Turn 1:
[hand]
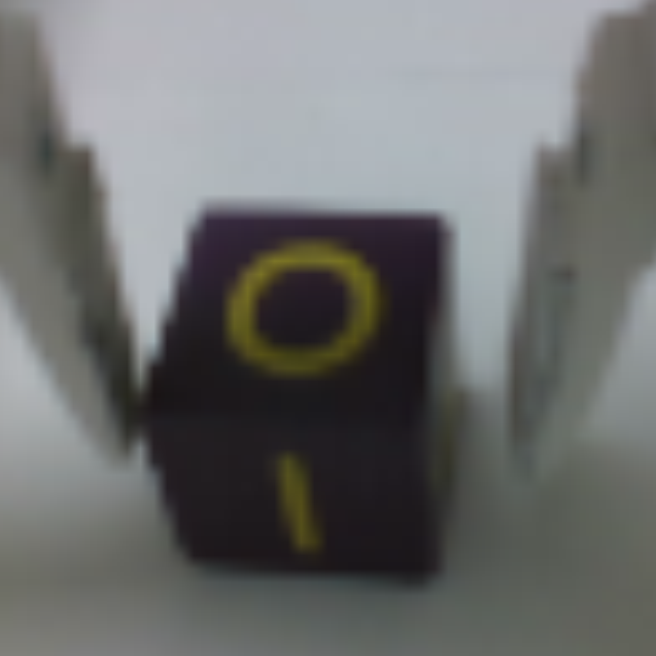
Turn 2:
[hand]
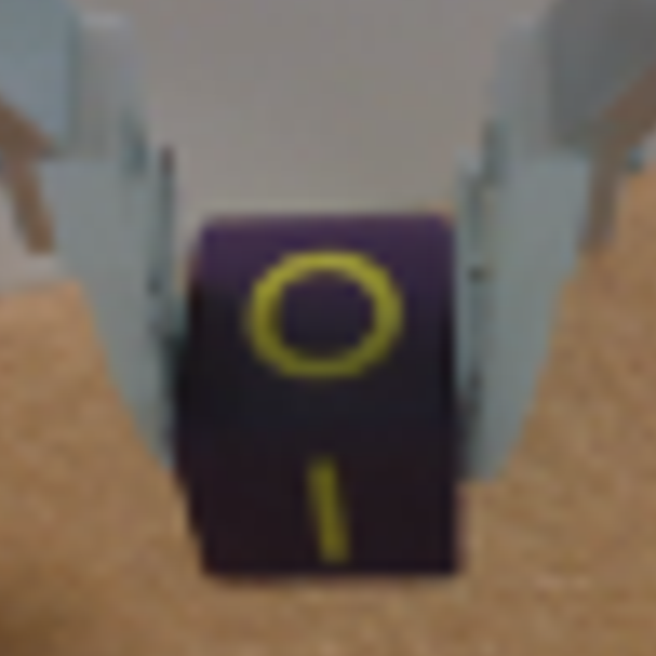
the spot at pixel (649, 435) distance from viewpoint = 44.8 cm
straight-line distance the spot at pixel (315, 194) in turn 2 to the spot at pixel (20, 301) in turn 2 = 12.0 cm
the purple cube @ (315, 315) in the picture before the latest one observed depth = 19.0 cm
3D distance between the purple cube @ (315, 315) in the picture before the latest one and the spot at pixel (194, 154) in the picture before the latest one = 5.6 cm
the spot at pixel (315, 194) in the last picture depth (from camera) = 55.4 cm
